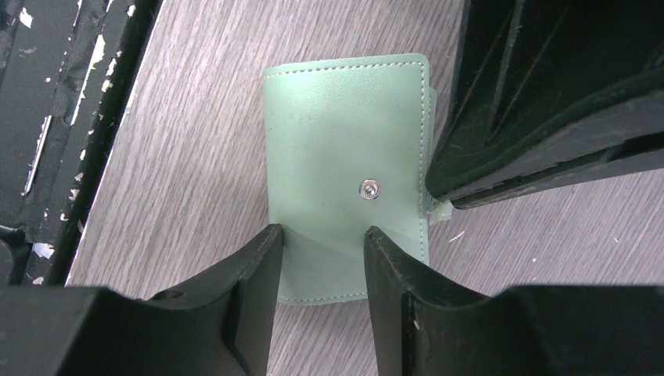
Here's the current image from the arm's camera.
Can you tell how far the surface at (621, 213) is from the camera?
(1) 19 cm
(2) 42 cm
(1)

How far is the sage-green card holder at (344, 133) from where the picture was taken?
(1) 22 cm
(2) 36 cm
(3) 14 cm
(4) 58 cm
(3)

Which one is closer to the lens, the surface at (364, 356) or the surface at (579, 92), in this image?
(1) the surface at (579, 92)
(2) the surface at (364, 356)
(1)

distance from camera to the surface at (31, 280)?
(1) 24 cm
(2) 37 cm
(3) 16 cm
(3)

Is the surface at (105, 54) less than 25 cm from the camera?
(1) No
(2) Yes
(2)

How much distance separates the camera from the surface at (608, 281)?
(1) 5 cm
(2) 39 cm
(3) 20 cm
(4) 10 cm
(3)

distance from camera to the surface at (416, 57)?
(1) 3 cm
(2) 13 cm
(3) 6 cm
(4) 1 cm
(2)

